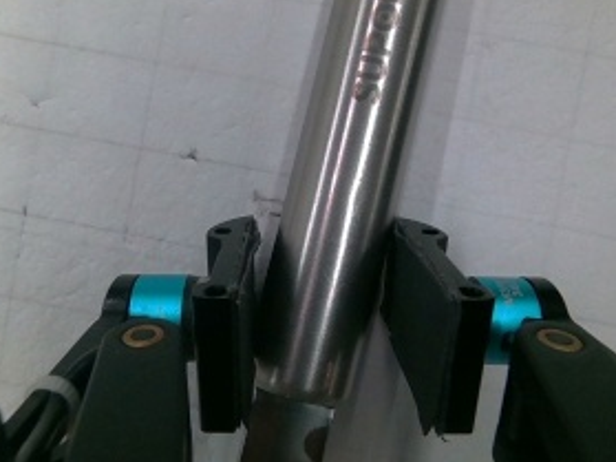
From the viewpoint of this photo, pixel (548, 153) is 11.2 centimetres away.
Looking at pixel (12, 144) and pixel (418, 345), the camera sits closer to pixel (418, 345).
The distance from pixel (548, 153) to pixel (230, 40) is 7.6 centimetres.
Pixel (230, 40) sits 10.7 centimetres from the camera.
Along the camera's viewing axis, pixel (113, 127) is 10.6 centimetres out.
